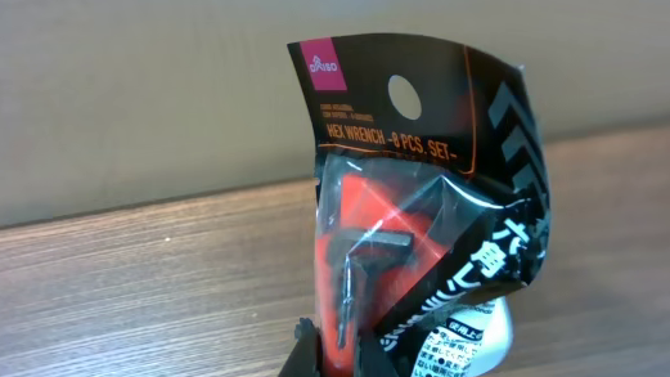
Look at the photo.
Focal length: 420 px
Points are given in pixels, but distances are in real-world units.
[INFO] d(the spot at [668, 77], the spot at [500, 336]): 11 in
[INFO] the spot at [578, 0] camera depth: 10 in
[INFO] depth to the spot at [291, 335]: 11 in
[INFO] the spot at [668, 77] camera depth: 13 in
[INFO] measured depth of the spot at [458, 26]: 10 in
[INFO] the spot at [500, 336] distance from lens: 9 in
